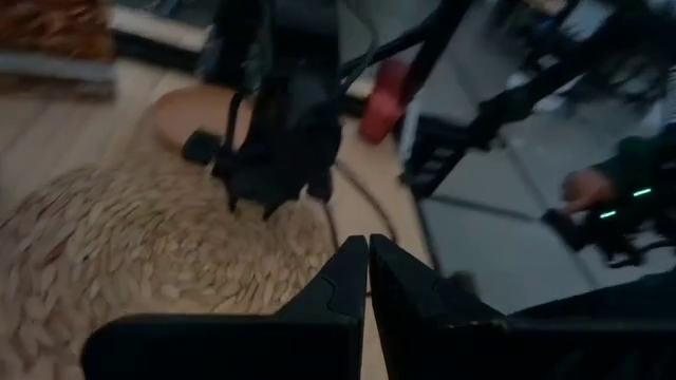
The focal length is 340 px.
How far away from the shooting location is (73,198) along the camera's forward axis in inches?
15.42

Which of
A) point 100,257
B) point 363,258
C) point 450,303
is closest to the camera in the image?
point 450,303

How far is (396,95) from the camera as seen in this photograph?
65.7 centimetres

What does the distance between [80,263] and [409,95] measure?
57.4 cm

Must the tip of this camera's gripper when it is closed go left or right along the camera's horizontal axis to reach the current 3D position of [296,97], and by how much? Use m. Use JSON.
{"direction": "left", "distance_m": 0.047}

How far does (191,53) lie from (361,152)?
1.235 ft

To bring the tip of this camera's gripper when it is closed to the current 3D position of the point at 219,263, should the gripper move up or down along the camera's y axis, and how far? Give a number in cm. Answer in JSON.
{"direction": "down", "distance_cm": 6.4}

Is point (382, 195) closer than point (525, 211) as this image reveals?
Yes

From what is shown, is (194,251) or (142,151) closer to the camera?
(194,251)

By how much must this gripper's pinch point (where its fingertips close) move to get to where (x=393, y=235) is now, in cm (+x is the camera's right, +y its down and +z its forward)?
(7.4, 4.8, 42.9)

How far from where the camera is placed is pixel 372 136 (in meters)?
0.667

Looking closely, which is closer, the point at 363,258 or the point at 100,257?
the point at 363,258

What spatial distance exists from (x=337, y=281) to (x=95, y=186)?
0.448 metres

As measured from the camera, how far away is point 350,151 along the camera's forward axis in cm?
63.5

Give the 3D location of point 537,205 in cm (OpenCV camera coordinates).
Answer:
(131.8, 8.2, 227.3)

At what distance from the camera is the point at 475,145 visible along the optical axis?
2.750ft

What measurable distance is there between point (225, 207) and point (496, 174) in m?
2.282

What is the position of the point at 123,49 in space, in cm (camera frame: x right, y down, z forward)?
(-38.0, -25.2, 59.2)

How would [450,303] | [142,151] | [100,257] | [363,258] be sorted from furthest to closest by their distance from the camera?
[142,151]
[100,257]
[363,258]
[450,303]

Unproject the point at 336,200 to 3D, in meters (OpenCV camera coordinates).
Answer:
(-0.006, 0.011, 0.545)

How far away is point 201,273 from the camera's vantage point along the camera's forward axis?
38.8 centimetres

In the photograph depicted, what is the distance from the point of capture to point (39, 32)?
436 mm

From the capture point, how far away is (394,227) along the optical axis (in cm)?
55.0

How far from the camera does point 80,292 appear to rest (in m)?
0.336

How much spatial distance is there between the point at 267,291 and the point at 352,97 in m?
0.480

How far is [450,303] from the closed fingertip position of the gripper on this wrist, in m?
0.047
